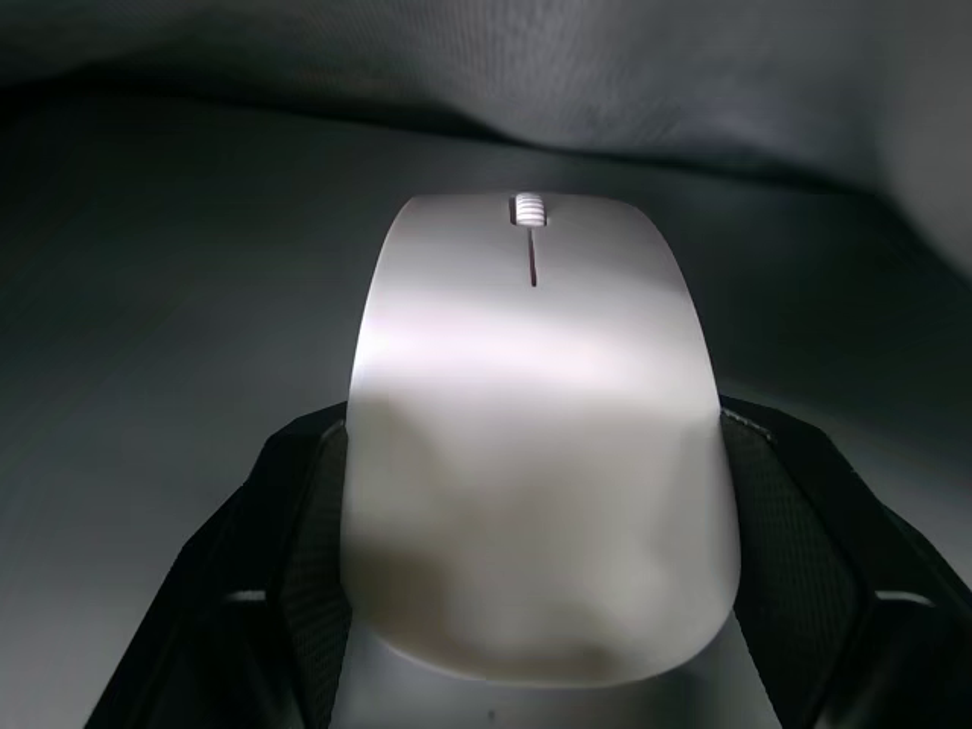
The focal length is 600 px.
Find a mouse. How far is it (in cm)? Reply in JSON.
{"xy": [541, 532], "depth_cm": 7.8}
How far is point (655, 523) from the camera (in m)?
0.079
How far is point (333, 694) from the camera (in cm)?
7.2
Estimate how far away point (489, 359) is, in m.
0.086
